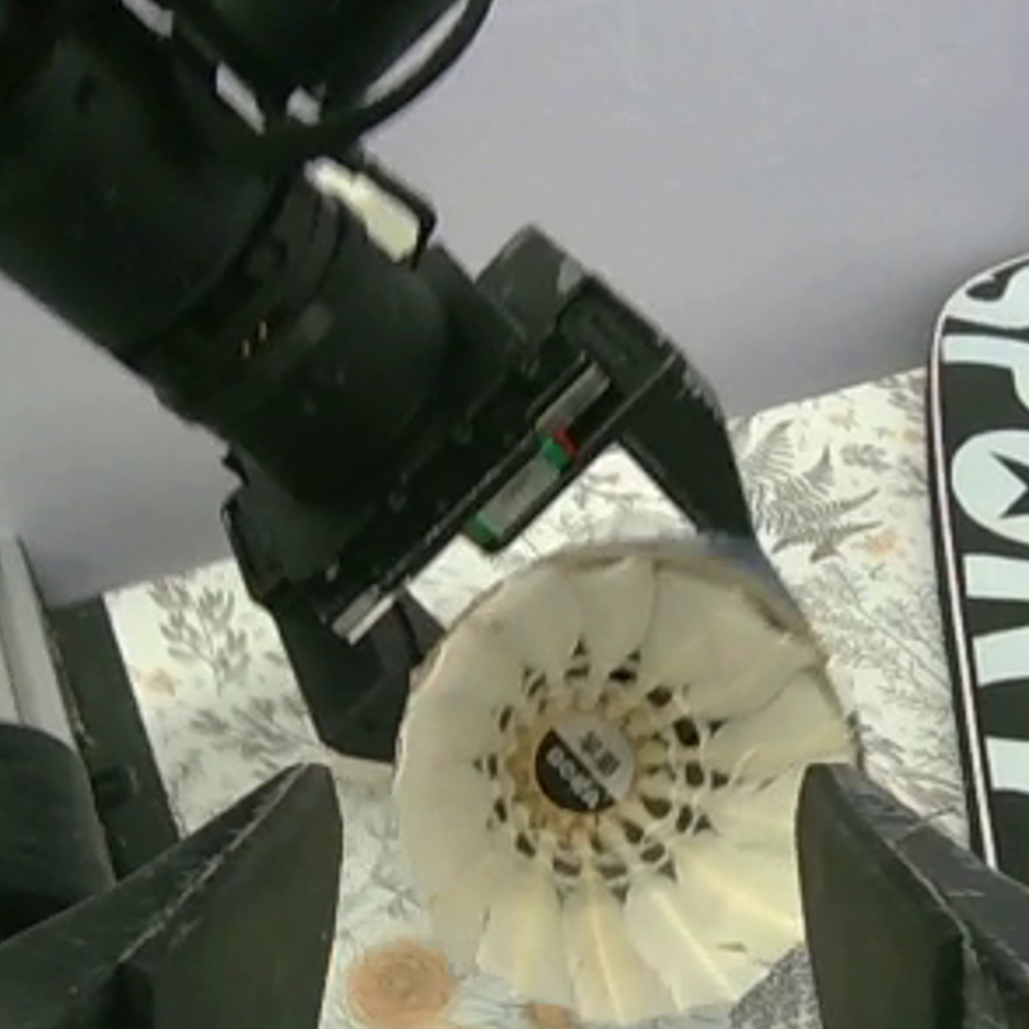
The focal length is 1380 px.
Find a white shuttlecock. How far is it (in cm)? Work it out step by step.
Location: (617, 719)
Opposite edges: (550, 1002), (688, 542)
Size in the image = √((688 - 550)² + (1002 - 542)²) = 480 px
Physical size ≈ 6.9 cm
Distance = focal length · physical size / size in the image = 1380 · 6.9 / 480 = 19.8 cm
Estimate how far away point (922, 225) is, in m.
0.793
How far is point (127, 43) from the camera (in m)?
0.241
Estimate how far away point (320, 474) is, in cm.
29.9
